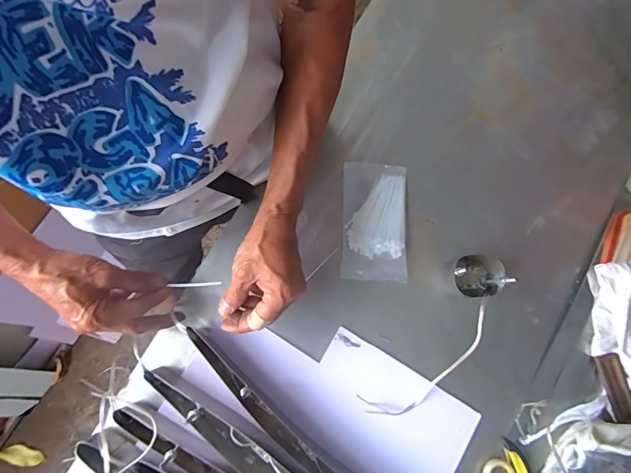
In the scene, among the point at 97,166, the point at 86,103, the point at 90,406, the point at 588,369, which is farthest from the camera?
the point at 90,406

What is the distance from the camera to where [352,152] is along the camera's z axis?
21.29 inches

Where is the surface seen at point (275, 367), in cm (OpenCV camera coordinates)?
(-4.7, 15.9, 48.5)

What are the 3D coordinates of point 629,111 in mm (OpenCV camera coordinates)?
(485, -194, 552)

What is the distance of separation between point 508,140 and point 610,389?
35.0cm

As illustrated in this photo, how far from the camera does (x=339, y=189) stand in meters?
0.52

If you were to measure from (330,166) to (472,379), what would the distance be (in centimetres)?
33.5

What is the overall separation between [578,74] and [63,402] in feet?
5.08

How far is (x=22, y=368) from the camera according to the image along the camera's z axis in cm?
116.3

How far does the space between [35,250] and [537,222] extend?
1.953ft

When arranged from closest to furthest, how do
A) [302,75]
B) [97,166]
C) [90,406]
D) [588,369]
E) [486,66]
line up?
1. [97,166]
2. [302,75]
3. [588,369]
4. [486,66]
5. [90,406]

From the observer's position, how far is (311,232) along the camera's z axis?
0.53 metres

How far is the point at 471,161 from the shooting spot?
54.3 centimetres

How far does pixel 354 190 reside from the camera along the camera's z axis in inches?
20.85

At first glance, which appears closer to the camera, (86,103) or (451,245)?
(86,103)

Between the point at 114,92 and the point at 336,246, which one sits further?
the point at 336,246

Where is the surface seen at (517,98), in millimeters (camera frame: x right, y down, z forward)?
(312, -213, 561)

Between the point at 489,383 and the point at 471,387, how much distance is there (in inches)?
0.98

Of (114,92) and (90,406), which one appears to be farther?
(90,406)

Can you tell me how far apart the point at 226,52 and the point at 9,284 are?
1.08 metres

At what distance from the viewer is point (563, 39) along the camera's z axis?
0.59 metres

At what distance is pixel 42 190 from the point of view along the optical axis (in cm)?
29.0

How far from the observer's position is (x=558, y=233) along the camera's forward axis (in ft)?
1.70
